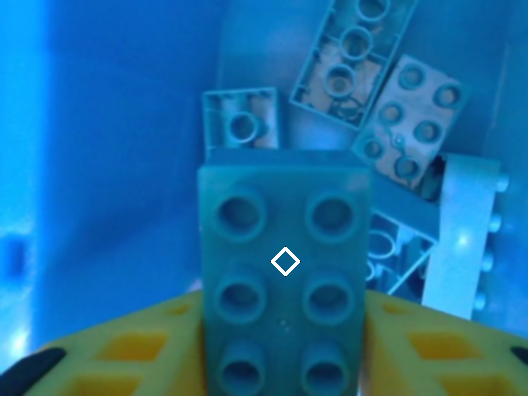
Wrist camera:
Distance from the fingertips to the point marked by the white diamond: 26 millimetres.
